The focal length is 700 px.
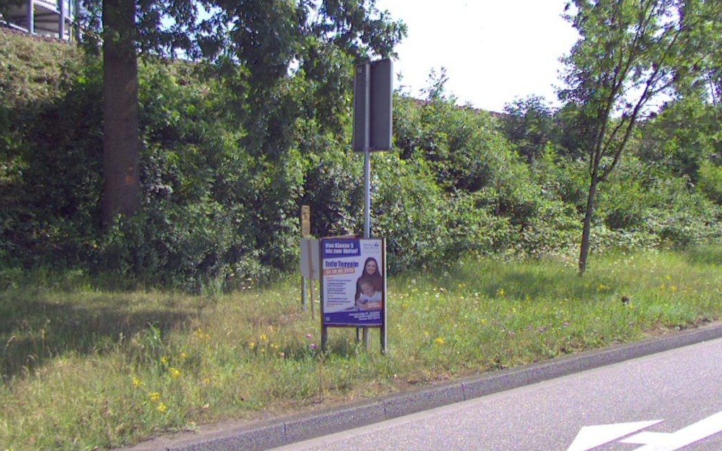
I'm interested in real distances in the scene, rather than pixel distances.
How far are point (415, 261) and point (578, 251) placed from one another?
4.97 metres

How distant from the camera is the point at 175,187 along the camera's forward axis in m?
14.2

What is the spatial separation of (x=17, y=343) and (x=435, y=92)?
18137 millimetres

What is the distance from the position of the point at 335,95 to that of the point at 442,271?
219 inches

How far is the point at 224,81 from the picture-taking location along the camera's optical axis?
8.84 metres

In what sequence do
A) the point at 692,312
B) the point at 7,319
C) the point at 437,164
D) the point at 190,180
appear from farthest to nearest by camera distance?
the point at 437,164
the point at 190,180
the point at 692,312
the point at 7,319

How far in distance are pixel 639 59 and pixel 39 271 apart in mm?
13828

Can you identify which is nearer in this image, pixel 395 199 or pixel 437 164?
pixel 395 199

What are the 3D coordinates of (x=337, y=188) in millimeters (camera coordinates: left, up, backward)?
(522, 745, -14793)

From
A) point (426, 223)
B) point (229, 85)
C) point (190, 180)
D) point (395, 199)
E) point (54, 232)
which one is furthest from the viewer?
point (395, 199)

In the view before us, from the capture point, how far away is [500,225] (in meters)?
18.4

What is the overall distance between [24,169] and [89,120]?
6.69 feet

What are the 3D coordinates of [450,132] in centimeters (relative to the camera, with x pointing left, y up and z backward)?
(-266, 272, -2147)

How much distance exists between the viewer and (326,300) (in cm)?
714

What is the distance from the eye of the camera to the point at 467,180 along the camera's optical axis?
20879mm

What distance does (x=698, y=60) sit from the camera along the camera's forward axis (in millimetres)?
15102

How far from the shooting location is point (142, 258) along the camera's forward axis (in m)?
11.7

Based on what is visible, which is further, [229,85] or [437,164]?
[437,164]

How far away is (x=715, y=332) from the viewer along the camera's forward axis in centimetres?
1006

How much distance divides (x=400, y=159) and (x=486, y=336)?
1169cm

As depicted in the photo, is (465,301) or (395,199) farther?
(395,199)

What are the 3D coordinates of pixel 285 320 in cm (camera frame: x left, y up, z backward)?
(98, -116, -887)

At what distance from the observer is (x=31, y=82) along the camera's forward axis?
56.8ft
